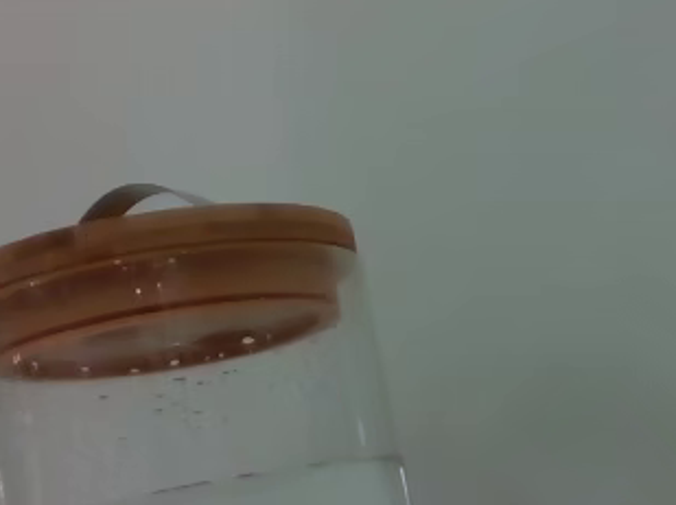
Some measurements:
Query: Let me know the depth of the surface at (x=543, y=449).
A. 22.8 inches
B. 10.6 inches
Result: A
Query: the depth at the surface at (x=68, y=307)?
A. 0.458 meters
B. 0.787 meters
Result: A
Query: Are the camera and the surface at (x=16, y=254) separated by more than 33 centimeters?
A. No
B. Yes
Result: B
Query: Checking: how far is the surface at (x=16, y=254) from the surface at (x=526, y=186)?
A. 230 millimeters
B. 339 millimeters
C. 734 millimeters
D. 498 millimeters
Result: A
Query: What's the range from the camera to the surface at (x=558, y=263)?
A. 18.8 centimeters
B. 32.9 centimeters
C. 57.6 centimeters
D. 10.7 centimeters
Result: C
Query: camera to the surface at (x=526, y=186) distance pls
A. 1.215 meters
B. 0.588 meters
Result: B
